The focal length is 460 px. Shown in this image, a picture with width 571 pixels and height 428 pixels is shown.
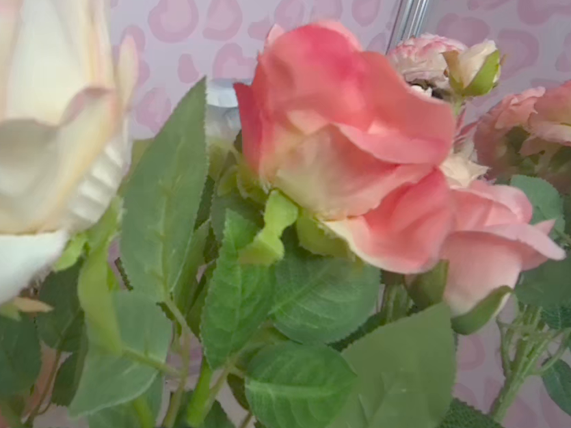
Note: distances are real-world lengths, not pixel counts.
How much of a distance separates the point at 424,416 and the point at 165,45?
504 mm

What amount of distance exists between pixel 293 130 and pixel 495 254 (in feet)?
0.375

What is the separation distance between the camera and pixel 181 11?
0.571m

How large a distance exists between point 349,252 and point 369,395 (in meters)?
0.084

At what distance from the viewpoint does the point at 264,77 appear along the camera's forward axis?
5.09 inches

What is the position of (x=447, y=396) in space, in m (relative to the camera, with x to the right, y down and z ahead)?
(0.060, 0.068, 0.209)

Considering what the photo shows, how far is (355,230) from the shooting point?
0.144m

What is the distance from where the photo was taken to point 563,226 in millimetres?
324

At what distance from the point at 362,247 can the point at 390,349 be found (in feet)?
0.272

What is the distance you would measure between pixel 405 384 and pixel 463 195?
0.249 ft

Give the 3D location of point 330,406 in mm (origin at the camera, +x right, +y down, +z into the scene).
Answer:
(13, 60, 166)

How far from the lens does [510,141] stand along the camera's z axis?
1.350ft

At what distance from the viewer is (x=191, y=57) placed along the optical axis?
1.974 feet

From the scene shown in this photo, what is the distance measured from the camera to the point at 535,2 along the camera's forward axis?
70.9 cm

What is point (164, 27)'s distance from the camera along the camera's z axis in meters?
0.563

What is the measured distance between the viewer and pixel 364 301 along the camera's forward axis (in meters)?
0.165

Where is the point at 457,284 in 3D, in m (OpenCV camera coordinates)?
(0.066, 0.026, 0.212)
